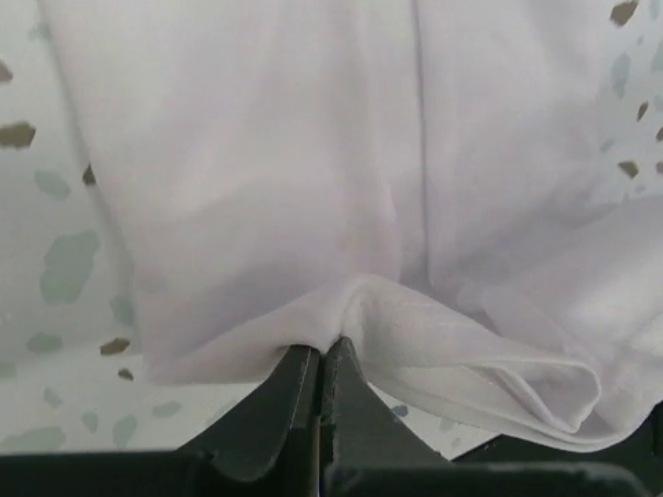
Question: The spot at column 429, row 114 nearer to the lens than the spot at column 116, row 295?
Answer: Nope

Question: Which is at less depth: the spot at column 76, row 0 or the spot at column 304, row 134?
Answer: The spot at column 76, row 0

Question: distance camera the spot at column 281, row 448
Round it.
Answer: 3 inches

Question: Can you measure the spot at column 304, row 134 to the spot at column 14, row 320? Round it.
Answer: 5 inches

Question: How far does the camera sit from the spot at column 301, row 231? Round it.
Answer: 8 inches

